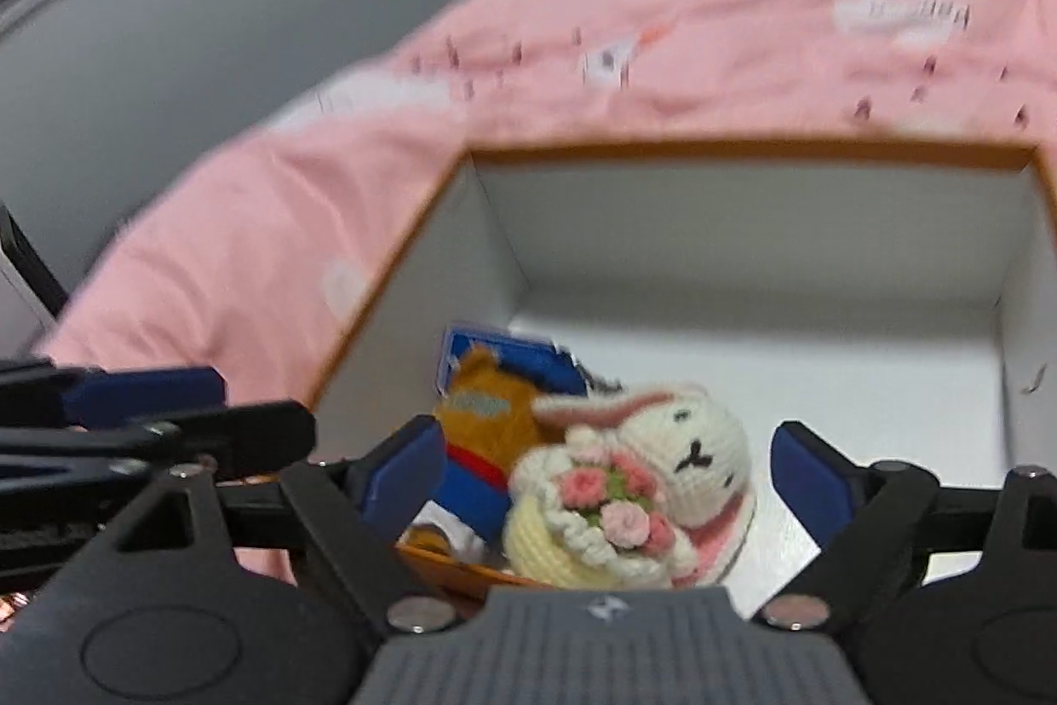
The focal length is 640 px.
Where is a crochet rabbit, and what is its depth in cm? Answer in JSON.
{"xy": [694, 444], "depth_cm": 25.4}
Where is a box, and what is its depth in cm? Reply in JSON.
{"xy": [887, 294], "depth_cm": 33.2}
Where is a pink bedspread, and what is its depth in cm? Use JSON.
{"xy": [760, 6], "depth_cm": 62.3}
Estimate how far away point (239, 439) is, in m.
0.137
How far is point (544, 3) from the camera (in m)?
0.747
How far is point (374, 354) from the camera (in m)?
0.273
